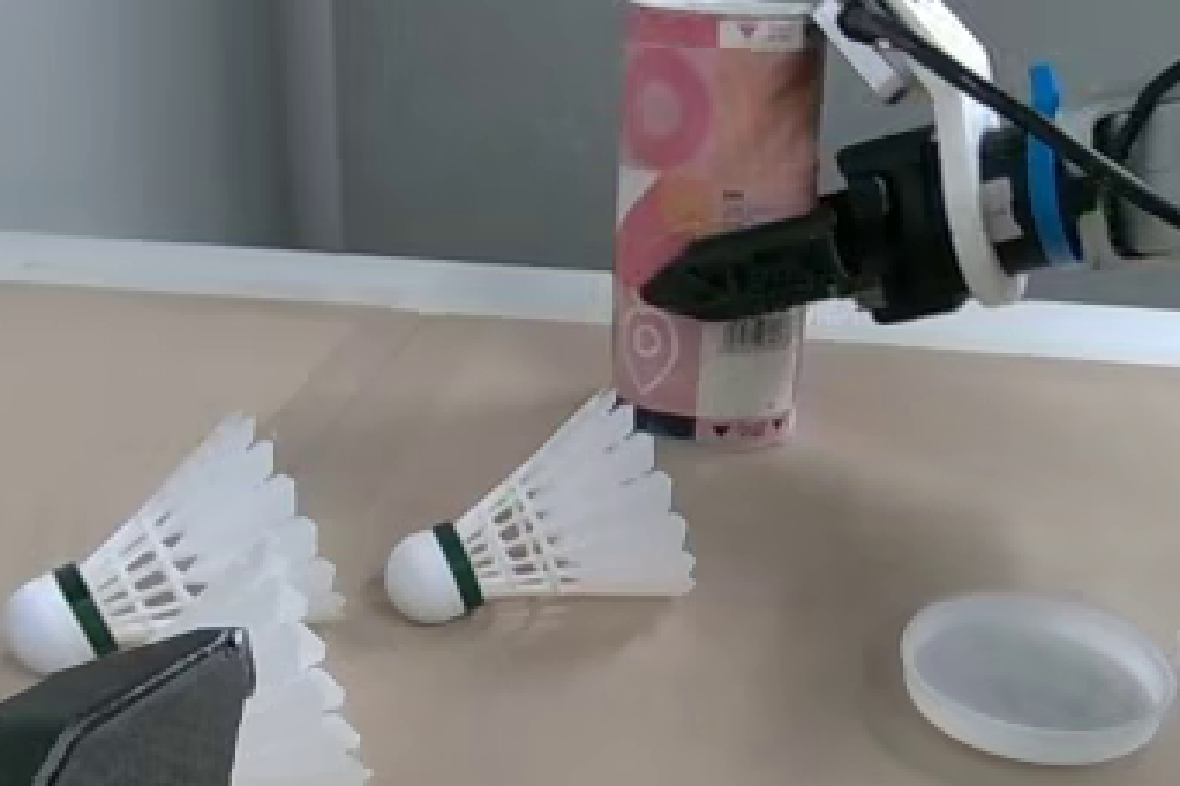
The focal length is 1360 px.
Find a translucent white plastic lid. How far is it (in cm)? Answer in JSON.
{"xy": [1029, 676], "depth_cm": 36.1}
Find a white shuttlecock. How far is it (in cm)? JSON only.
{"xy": [583, 521], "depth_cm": 38.8}
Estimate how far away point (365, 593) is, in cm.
40.0
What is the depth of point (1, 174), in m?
0.877
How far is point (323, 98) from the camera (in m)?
1.102
